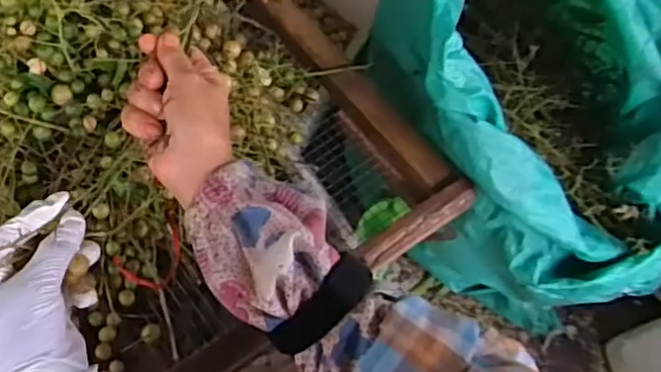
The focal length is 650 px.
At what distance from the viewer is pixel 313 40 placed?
64.0 centimetres

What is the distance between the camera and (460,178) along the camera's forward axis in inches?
23.61

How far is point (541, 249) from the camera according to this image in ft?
2.085

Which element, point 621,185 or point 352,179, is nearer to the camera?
point 621,185

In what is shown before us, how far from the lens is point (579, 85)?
31.23 inches

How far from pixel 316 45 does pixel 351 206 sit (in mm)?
293

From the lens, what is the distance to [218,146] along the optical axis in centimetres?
41.0

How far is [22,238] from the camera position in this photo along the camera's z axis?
1.301 feet

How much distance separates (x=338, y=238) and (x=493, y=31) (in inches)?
13.17

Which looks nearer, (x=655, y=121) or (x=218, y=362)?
(x=218, y=362)

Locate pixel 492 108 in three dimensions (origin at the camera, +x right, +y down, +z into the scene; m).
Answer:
(0.133, -0.066, 0.575)

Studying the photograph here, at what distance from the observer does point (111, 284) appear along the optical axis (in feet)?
1.713

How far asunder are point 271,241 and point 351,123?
0.285 m

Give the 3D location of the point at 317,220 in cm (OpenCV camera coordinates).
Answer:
(-0.9, 2.0, 38.7)

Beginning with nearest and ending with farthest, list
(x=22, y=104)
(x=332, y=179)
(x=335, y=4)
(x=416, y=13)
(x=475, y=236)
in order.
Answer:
(x=22, y=104), (x=416, y=13), (x=475, y=236), (x=332, y=179), (x=335, y=4)

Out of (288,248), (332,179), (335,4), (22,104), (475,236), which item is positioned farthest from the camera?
(335,4)

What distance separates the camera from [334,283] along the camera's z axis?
1.299 feet

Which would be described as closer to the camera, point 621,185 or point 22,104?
point 22,104

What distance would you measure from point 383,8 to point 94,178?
1.119 ft

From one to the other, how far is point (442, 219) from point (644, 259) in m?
0.193

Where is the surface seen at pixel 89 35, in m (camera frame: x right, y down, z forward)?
(-0.194, -0.121, 0.493)

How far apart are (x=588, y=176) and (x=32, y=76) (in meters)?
0.544

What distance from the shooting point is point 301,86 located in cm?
62.2
